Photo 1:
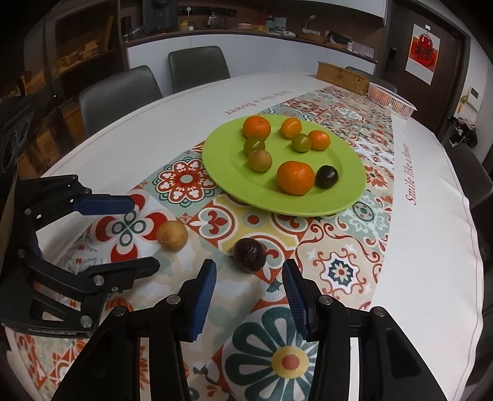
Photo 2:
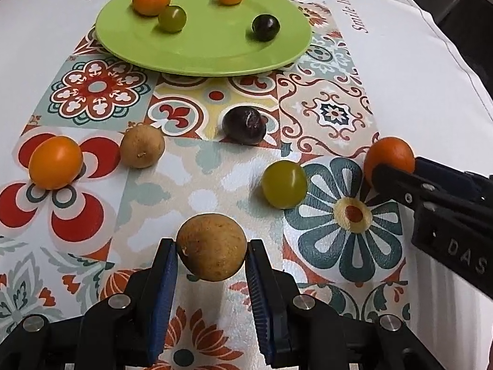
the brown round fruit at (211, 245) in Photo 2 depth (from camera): 0.104 m
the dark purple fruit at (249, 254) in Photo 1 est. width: 0.028 m
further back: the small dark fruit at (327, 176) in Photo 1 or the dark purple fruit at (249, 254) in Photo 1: the small dark fruit
